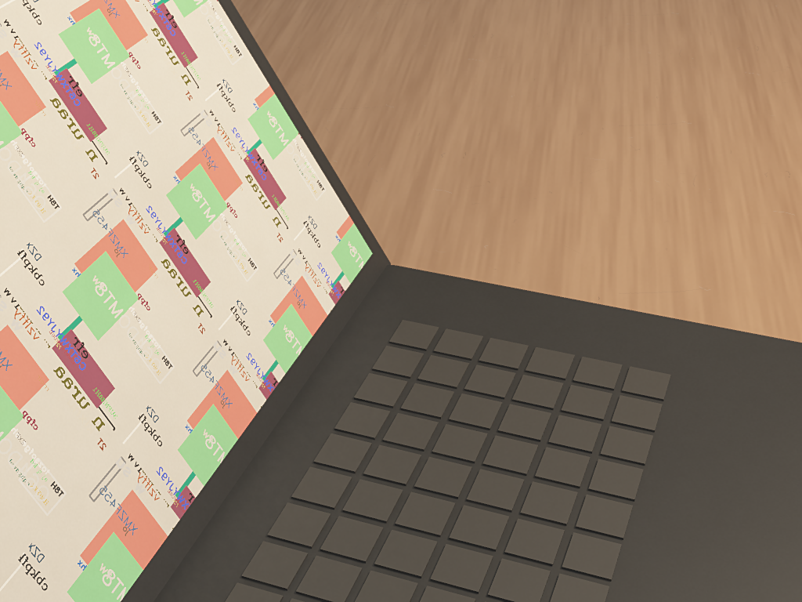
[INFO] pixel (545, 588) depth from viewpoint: 14.6 in
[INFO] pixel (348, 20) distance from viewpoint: 31.6 in
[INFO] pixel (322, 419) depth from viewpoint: 17.3 in
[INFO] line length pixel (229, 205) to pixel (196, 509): 4.7 in
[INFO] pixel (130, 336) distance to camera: 15.3 in
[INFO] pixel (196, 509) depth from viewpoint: 15.5 in
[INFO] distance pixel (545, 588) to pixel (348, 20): 20.5 in
